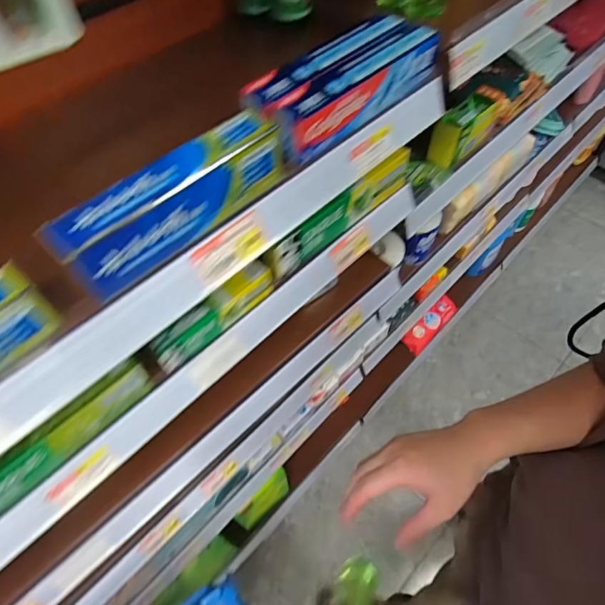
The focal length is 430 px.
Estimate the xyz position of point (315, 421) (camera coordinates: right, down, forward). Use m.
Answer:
(0.034, 0.315, 1.133)

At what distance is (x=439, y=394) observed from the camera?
166.2 cm

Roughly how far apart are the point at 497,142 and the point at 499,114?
4.7cm

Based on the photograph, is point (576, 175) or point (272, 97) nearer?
point (272, 97)

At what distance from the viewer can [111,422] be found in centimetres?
41.9

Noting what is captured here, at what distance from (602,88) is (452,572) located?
1492 millimetres

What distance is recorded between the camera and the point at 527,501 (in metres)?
0.461

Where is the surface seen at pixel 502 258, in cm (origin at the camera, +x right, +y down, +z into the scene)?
(86.1, -18.7, 188.5)

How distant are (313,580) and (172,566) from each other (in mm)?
639

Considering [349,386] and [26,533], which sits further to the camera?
[349,386]

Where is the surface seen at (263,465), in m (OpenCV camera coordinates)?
(-0.094, 0.393, 1.030)

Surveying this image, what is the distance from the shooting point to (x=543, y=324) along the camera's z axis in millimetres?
1764

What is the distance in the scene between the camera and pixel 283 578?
135.6 cm

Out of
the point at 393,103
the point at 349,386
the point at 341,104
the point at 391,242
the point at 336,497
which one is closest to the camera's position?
the point at 341,104

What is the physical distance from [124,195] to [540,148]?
1.209 m

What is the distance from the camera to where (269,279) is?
0.493 m

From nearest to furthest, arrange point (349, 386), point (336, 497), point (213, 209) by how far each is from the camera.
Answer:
point (213, 209) < point (349, 386) < point (336, 497)

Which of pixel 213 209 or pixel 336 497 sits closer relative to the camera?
pixel 213 209

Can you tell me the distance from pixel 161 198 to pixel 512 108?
2.414 feet

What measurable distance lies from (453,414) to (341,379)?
2.293 ft

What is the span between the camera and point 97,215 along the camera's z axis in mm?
298

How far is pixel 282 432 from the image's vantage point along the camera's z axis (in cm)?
100.4

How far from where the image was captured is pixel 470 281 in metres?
1.790
